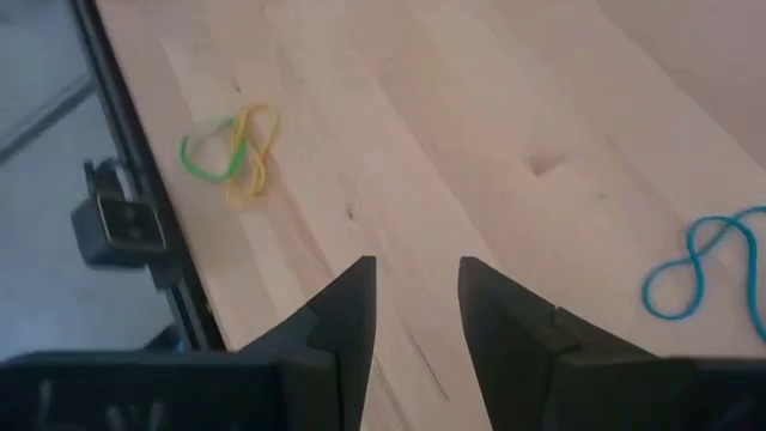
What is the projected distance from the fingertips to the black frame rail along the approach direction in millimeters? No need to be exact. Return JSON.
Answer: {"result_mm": 157}
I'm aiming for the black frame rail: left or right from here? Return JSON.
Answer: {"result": "left"}
